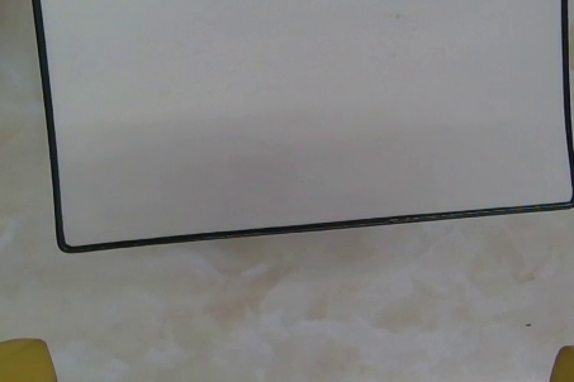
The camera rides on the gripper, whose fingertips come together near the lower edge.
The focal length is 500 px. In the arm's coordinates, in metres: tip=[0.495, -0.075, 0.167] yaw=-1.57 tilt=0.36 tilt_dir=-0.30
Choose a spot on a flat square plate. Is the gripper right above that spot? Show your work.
Flat square plate: at (307, 56)
Where the gripper would land: (271, 233)
Offset right in the picture ~ 0.015 m
Offset up in the picture ~ 0.074 m
Picture right, in the arm's axes = (cos(yaw), sin(yaw)) = (cos(-1.57), sin(-1.57)) = (0.001, -1.000)
Picture up, in the arm's axes = (-sin(yaw), cos(yaw)) = (1.000, 0.001)
Move = offset right * picture right + offset up * picture up = 0.015 * (0.001, -1.000) + 0.074 * (1.000, 0.001) = (0.074, -0.015) m
Target = tip + move = (0.495, -0.075) + (0.074, -0.015) = (0.569, -0.090) m
Length of the move = sqrt(0.074**2 + (-0.015)**2) = 0.076 m
Lined up (within 0.02 m)? 0.076 >= 0.02, so no
